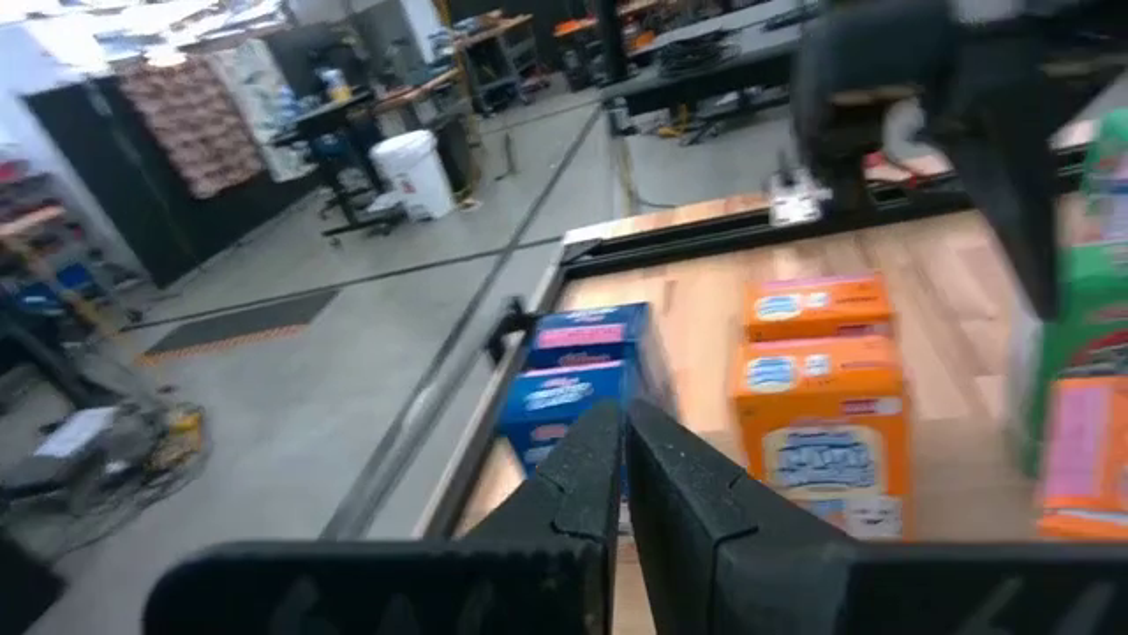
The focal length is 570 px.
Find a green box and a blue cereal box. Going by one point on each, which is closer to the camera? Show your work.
Green box: at (1070, 346), depth ≈ 26.3 cm
Blue cereal box: at (589, 336), depth ≈ 34.2 cm
Compare the depths: 26.3 < 34.2
Answer: green box
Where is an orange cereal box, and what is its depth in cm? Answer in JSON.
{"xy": [1086, 448], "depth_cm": 18.3}
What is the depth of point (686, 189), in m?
3.163
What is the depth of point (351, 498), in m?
1.934
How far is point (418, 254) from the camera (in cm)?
373.8
